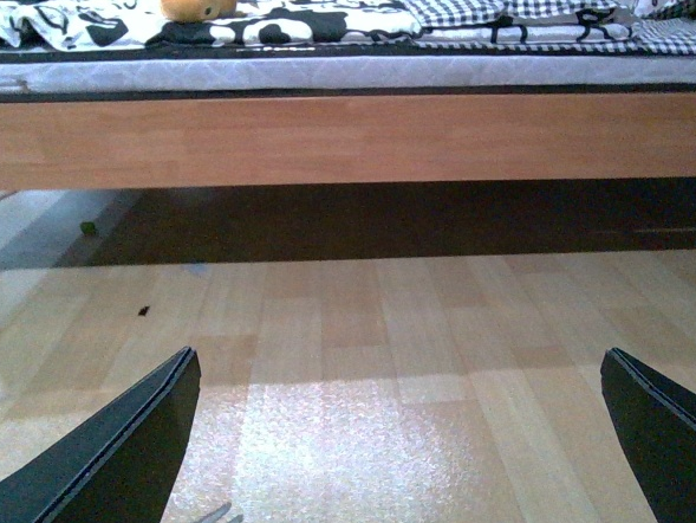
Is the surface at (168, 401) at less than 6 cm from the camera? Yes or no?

no

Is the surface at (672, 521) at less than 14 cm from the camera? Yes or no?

yes

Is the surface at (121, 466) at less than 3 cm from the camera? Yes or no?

no

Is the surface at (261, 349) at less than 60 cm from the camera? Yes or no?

no

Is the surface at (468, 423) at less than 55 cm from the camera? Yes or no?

no

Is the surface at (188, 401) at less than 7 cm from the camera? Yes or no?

no

